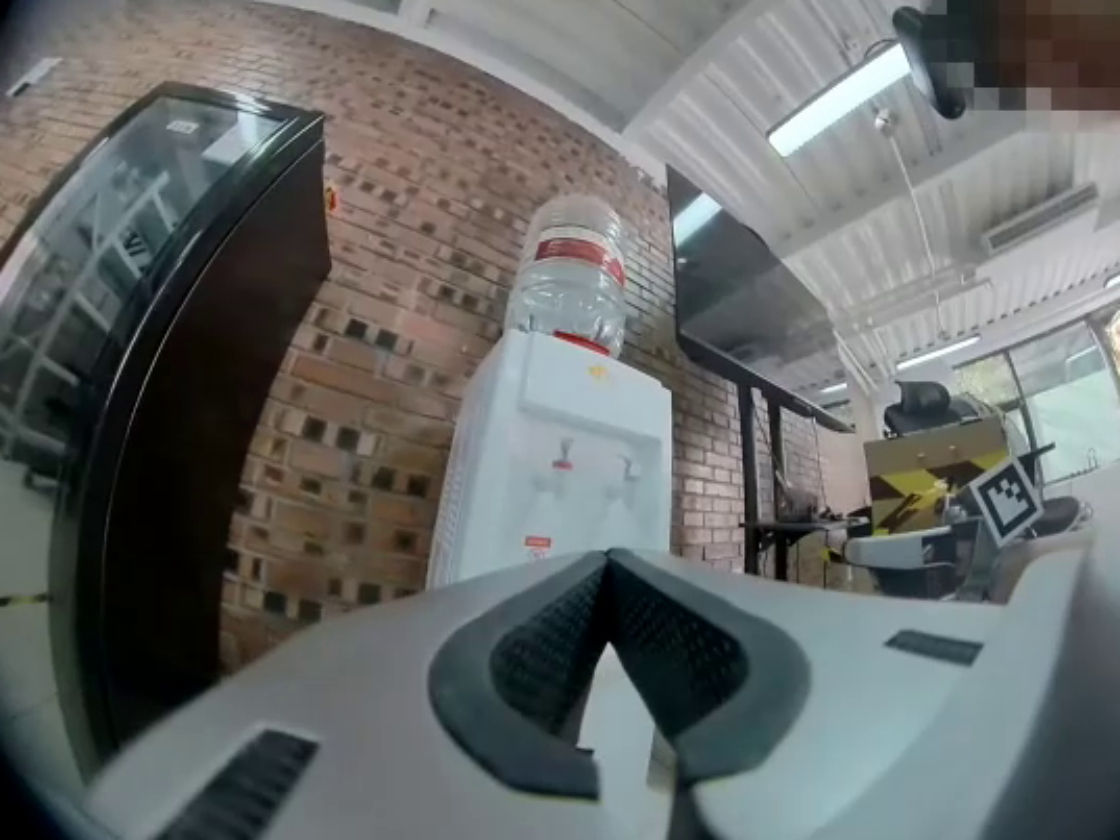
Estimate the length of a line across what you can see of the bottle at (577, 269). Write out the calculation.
Actual size ≈ 22.5 cm
Endpoints: (521, 255), (624, 282)
Size in pixels = √((624 − 521)² + (282 − 255)²) = 106 px
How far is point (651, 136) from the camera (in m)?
1.985
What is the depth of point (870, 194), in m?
2.065
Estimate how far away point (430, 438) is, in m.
0.661
